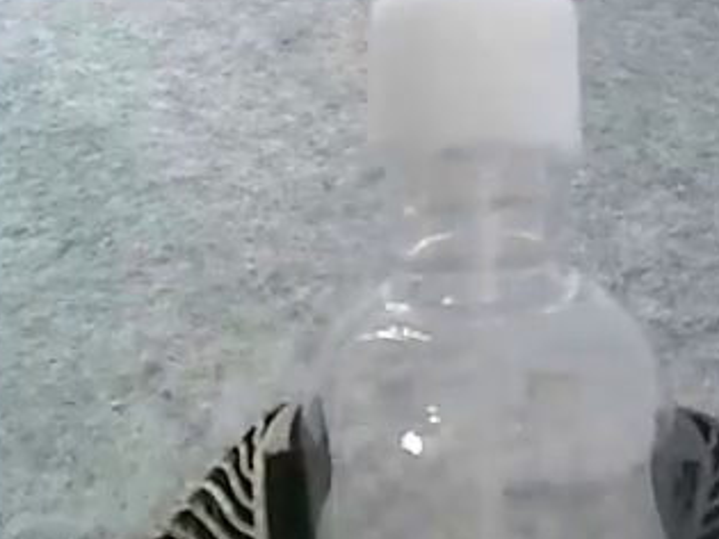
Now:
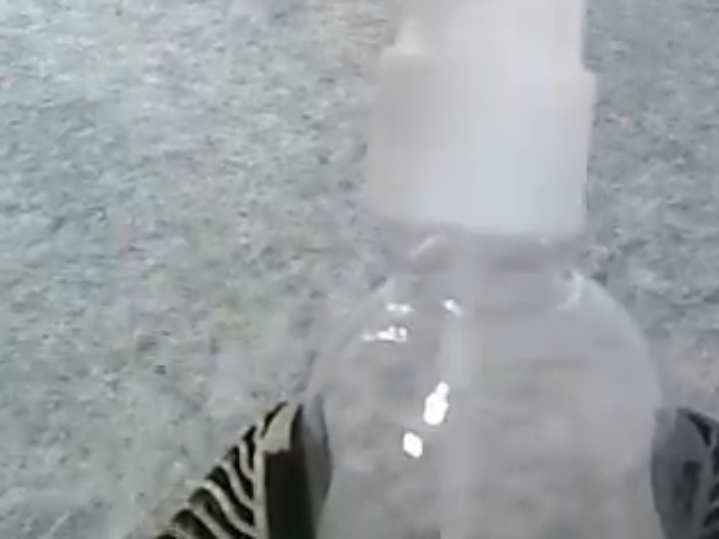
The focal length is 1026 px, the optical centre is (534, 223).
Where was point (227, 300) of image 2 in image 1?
[232, 325]
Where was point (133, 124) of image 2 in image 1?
[141, 149]
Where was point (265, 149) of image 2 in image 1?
[272, 174]
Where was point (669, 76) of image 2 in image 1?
[671, 104]
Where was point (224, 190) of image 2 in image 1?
[230, 216]
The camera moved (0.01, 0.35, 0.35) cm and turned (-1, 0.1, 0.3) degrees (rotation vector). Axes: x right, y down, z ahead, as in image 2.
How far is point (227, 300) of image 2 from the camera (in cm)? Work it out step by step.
In image 1: (232, 325)
Lens distortion: small
Without the rotation = (232, 325) rotated by (1, -0.1, -0.3) degrees = (231, 309)
Parallax in y = 309 - 300 = 9 px, too small to triangulate
Depth ≈ 32.4 cm
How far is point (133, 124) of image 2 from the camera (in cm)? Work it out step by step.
In image 1: (141, 149)
Lens distortion: small
Without the rotation = (141, 149) rotated by (1, -0.1, -0.3) degrees = (138, 133)
Parallax in y = 133 - 124 = 9 px, too small to triangulate
Depth ≈ 39.0 cm
